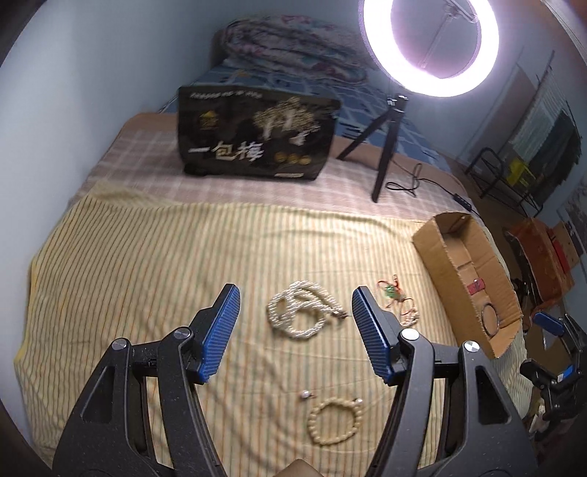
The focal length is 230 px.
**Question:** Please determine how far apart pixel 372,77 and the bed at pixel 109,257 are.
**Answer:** Approx. 1756 mm

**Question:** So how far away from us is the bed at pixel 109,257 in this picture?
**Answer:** Approx. 214 mm

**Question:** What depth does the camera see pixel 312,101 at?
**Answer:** Approx. 283 mm

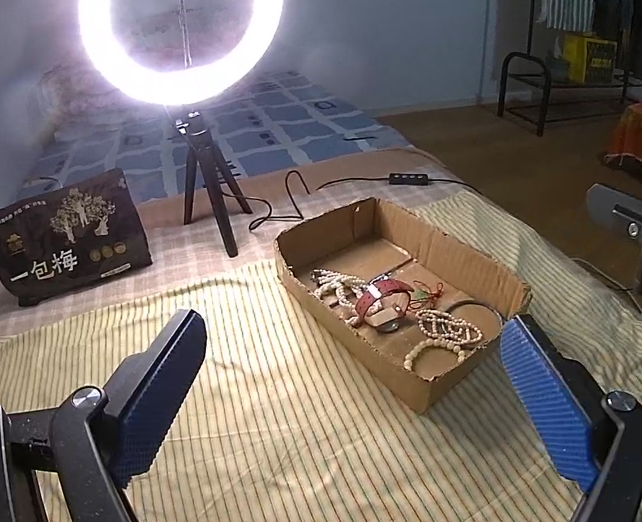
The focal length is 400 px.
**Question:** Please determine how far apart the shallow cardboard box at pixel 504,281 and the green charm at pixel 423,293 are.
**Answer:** Approx. 99 mm

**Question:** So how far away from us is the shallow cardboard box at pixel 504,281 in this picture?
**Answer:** Approx. 411 mm

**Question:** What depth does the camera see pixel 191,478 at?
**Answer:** Approx. 310 mm

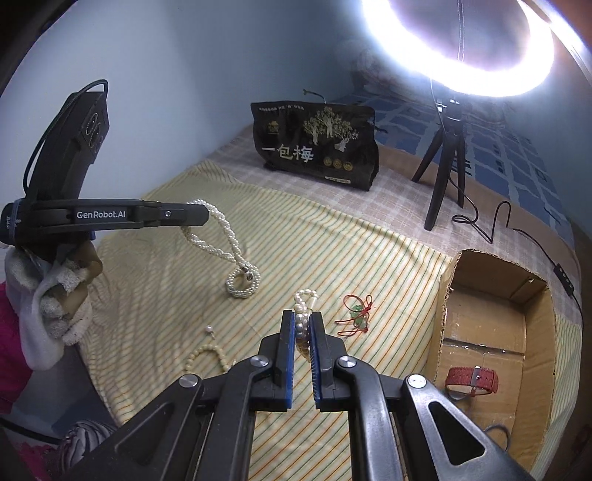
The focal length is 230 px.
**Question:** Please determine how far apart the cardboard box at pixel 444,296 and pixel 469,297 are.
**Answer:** Approx. 92 mm

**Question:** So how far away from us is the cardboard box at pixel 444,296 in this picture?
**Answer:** Approx. 185 mm

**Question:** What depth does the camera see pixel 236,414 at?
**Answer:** Approx. 52 mm

